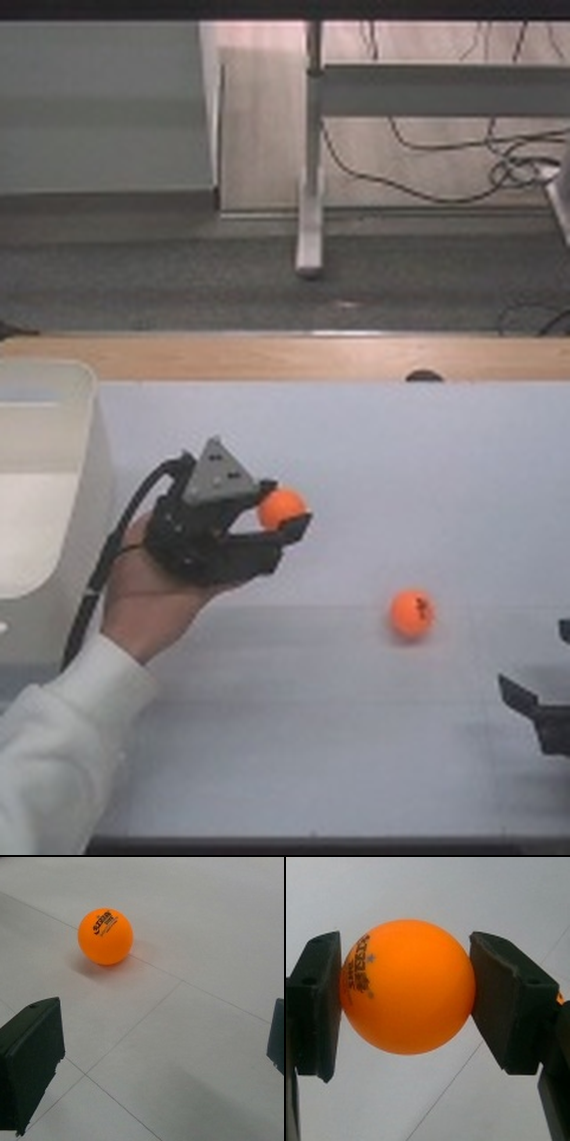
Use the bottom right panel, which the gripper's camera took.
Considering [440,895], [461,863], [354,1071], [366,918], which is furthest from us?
[461,863]

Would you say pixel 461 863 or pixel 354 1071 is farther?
pixel 461 863

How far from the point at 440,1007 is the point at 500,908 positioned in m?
0.274

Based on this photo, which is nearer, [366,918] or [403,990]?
[403,990]

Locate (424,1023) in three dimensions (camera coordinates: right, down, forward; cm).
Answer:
(-0.1, 0.7, 9.3)

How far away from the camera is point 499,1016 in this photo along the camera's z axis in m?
0.093

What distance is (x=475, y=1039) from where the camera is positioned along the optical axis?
0.818ft

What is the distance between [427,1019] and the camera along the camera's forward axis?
0.092m

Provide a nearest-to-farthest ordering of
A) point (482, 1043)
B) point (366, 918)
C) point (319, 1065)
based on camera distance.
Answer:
point (319, 1065) < point (482, 1043) < point (366, 918)

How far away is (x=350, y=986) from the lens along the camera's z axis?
0.094 meters

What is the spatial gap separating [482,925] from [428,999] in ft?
0.814

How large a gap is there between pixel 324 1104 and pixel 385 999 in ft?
0.481

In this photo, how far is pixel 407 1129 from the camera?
0.206 meters

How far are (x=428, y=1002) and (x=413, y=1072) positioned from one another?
146mm

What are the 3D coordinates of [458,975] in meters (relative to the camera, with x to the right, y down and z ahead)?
(0.009, -0.007, 0.097)

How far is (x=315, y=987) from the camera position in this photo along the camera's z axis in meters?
0.076

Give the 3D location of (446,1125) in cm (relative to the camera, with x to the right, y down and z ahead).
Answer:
(1.1, 8.0, 21.1)

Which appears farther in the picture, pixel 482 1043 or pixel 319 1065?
pixel 482 1043

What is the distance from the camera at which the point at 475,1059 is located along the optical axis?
0.240 metres

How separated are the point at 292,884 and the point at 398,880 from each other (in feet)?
0.378

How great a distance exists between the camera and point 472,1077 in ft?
0.761

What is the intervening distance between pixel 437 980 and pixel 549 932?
10.56 inches

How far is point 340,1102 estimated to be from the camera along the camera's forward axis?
209 mm
